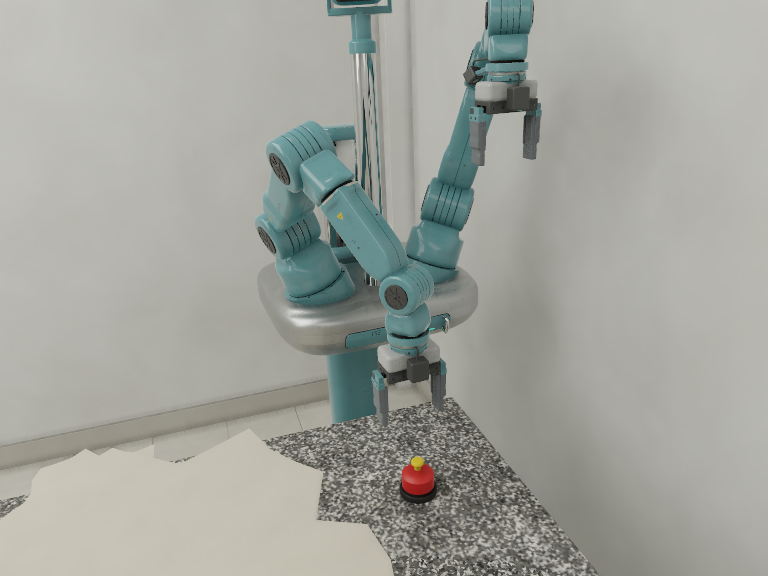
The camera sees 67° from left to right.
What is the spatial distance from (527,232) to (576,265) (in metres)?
0.225

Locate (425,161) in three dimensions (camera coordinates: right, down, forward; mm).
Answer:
(158, -482, 2218)

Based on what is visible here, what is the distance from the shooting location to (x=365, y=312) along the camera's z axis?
1256mm

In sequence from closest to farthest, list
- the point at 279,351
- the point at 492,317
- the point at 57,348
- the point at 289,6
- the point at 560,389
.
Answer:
the point at 560,389 → the point at 492,317 → the point at 289,6 → the point at 57,348 → the point at 279,351

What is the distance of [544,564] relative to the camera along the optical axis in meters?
0.860

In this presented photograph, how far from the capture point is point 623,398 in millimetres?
1323

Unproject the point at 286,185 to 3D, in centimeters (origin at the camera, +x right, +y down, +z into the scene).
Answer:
(-16.3, -17.1, 97.4)

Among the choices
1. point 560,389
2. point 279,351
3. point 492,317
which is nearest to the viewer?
point 560,389

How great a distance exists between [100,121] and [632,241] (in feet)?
5.739

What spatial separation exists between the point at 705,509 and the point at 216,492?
36.78 inches

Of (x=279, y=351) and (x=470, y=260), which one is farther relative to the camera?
(x=279, y=351)

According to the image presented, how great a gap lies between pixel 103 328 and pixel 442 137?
1.468 meters

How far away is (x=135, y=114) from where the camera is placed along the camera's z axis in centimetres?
202.4

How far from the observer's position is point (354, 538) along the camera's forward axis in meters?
0.919

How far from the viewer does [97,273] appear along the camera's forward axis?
216.4cm

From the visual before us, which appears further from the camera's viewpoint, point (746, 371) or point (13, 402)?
point (13, 402)

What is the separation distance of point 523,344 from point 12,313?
180.9 centimetres

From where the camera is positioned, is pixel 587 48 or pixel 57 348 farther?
pixel 57 348

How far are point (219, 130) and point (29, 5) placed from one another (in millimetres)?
670

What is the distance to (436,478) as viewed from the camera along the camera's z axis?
1.044m

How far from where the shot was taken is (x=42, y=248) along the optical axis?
81.70 inches

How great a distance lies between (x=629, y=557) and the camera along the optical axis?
54.93 inches

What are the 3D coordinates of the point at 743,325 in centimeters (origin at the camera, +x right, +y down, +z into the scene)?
(61.1, 6.4, 99.0)
